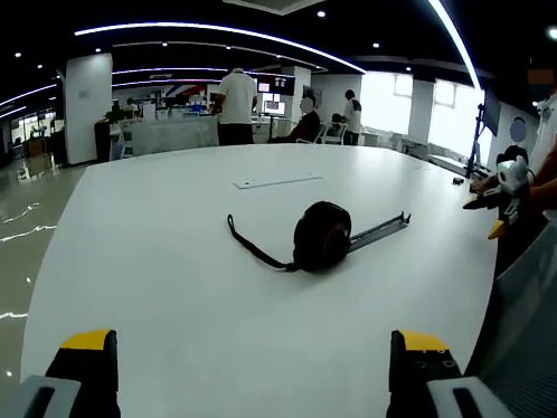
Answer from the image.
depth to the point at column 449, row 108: 4067 millimeters
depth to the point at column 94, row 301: 214 millimeters
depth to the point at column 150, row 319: 214 millimeters
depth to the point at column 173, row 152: 1035 millimeters
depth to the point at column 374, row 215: 549 millimeters
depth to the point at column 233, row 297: 268 millimeters
